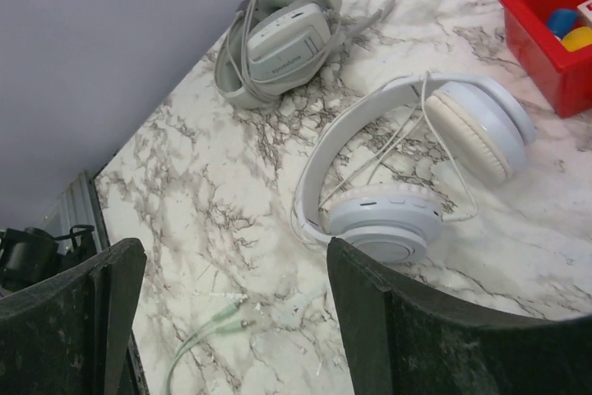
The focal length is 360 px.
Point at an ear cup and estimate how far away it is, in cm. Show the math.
Position in the image: (476, 127)
Opposite edges: (443, 85), (511, 176)
Span in pixels = sqrt((511 - 443)^2 + (176 - 85)^2) = 114 px
Real span ≈ 8.5 cm
Distance = focal length * real span / span in pixels = 360 * 8.5 / 114 = 26.8 cm
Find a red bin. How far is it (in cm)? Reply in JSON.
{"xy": [558, 69], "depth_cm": 23.8}
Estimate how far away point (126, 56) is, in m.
0.69
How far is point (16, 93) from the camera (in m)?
0.64
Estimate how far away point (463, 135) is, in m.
0.26
